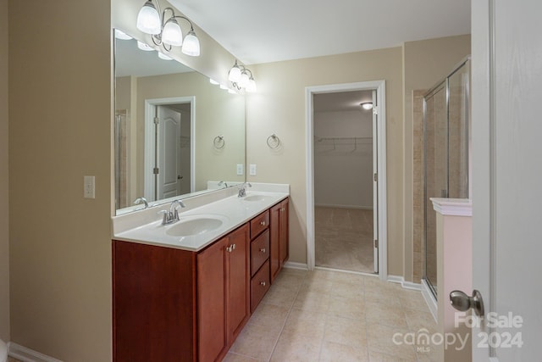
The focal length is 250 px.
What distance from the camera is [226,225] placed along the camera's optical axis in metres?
1.57

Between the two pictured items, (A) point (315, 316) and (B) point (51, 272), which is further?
(A) point (315, 316)

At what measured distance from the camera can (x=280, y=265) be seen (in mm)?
2572

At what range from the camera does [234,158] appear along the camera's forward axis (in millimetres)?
2812

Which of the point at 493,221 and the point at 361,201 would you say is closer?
the point at 493,221

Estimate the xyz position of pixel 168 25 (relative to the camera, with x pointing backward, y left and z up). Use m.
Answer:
(-1.63, 0.68, 1.03)

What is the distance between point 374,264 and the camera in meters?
2.74

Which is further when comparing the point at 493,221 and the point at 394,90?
the point at 394,90

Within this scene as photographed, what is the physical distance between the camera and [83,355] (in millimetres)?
1463

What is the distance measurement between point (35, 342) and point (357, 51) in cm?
359

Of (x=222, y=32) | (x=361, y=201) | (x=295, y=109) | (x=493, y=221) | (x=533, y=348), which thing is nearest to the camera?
(x=533, y=348)

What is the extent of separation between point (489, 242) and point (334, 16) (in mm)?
2066

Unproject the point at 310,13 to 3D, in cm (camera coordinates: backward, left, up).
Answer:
(-195, -31, 133)

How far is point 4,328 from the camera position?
163cm

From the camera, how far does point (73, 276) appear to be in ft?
4.80

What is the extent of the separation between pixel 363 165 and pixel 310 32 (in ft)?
13.8

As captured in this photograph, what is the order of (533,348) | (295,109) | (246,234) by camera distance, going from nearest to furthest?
1. (533,348)
2. (246,234)
3. (295,109)

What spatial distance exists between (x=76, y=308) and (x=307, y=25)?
2658mm

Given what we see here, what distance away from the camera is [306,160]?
280 cm

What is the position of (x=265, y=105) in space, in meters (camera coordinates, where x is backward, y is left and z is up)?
(-2.94, 0.07, 0.90)

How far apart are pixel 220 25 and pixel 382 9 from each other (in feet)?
4.37

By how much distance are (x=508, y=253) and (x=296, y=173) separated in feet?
7.85

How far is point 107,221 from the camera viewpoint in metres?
1.36
